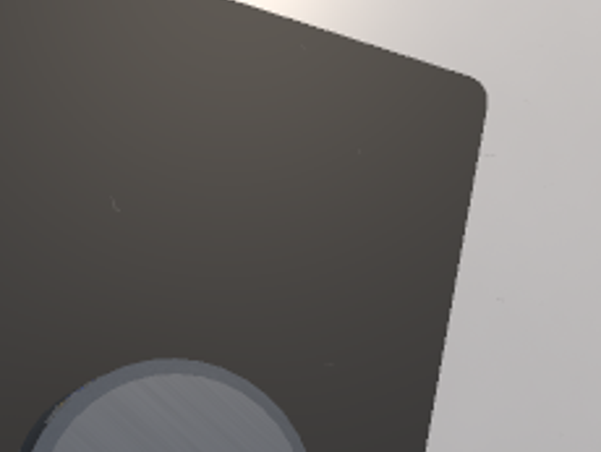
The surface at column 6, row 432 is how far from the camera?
33.8 centimeters.
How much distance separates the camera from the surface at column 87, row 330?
35.2 centimeters.
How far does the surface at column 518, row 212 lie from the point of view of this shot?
41.2 centimeters.
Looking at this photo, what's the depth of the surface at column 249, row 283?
37.3 centimeters.
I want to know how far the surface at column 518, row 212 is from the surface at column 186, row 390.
20.5 centimeters.
